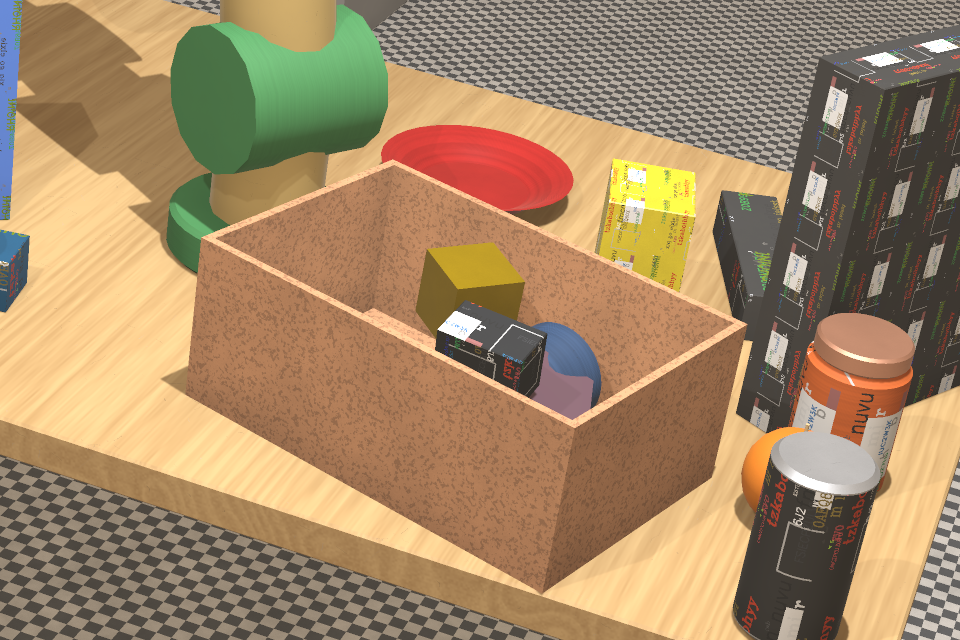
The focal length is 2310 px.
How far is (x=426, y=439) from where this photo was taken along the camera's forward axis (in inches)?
56.60

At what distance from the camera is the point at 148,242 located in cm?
174.4

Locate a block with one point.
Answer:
(468, 282)

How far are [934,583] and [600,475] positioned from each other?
142.4 cm

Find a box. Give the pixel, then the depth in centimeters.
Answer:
[494, 346], 146.1 centimeters

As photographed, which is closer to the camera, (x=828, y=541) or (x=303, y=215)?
(x=828, y=541)

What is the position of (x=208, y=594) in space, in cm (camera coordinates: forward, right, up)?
(251.4, -29.5, -29.8)

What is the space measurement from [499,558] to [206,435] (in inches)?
8.78

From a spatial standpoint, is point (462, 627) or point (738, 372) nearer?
point (738, 372)

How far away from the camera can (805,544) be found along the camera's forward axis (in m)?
1.363

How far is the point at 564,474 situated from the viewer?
54.25 inches

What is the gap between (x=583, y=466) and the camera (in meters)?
1.393

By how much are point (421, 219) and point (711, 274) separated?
0.982ft

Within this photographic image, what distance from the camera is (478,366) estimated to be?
1.470 m

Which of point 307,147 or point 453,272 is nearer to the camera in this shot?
point 453,272

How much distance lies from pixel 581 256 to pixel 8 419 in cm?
39.6

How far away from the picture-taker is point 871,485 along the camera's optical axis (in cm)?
135.7

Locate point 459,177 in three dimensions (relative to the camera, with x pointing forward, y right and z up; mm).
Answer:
(1917, -17, 118)

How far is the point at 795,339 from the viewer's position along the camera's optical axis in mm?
1589
